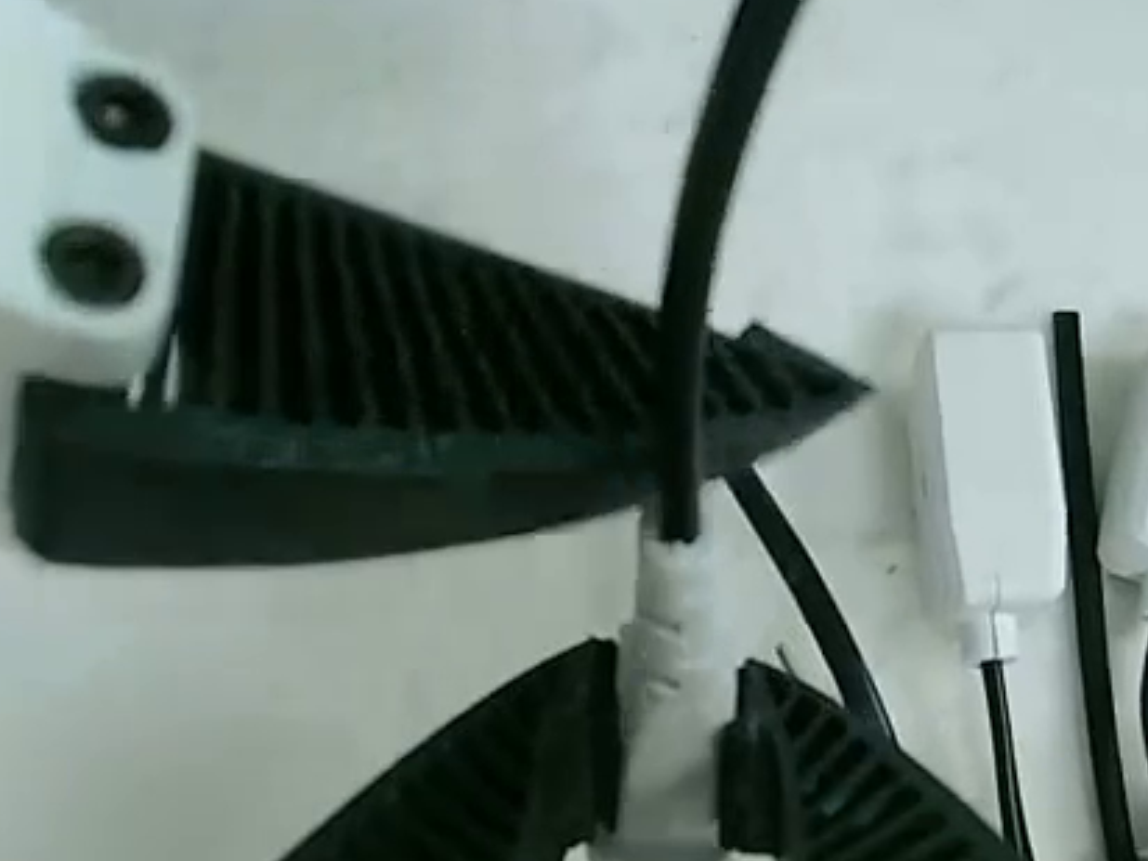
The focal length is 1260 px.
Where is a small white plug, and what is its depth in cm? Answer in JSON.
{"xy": [982, 408], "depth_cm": 22.4}
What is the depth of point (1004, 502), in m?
0.22
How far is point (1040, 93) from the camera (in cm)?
28.9
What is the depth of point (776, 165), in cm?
28.0
